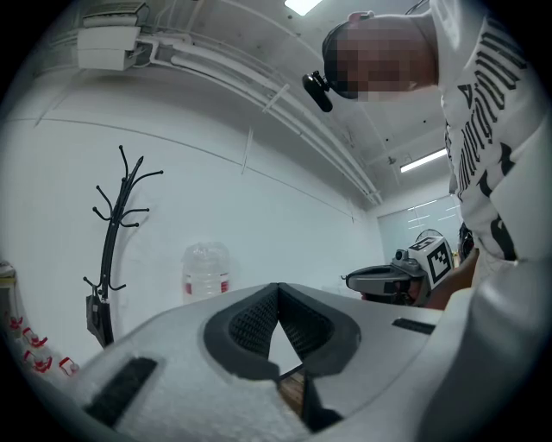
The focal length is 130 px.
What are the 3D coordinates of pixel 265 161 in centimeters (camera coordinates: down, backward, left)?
(-68.4, -140.9, 13.1)

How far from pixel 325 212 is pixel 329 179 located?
2.753 ft

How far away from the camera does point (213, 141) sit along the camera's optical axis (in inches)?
41.96

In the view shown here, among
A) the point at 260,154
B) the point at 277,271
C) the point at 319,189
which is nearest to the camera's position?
the point at 277,271

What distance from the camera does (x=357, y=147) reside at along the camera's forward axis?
234.1 cm

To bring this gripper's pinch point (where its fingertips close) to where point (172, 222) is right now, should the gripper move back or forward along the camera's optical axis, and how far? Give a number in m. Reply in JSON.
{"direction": "forward", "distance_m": 0.628}

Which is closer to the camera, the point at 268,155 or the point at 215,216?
the point at 215,216

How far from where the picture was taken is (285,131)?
1854 millimetres

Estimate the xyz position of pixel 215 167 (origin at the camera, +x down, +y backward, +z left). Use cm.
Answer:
(-46.7, -102.4, 53.4)

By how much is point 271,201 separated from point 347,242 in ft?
5.32

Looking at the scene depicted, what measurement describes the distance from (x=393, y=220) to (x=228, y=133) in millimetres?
4132

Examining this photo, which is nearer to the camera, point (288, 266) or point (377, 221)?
point (288, 266)

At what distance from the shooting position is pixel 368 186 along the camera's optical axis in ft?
8.08

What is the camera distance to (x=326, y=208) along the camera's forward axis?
6.349 feet

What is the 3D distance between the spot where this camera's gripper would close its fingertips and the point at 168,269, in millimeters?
908

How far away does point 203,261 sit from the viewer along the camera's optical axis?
57.5 cm

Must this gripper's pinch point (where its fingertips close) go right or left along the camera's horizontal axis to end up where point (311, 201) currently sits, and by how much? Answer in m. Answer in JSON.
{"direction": "right", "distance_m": 0.475}

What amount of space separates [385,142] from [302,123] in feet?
8.32

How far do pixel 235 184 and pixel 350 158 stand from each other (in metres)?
1.76

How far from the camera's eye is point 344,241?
2058 mm

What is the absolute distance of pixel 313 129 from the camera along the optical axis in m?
1.45

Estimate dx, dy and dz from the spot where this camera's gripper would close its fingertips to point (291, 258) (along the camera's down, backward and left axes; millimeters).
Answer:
(327, -1156, -136)

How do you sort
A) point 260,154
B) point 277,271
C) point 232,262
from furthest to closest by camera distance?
point 260,154
point 277,271
point 232,262

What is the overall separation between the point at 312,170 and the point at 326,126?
2.445ft

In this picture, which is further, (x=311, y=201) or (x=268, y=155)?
(x=311, y=201)

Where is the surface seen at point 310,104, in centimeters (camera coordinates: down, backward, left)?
(-184.4, -161.2, -54.1)

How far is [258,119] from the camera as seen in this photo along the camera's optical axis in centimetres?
153.9
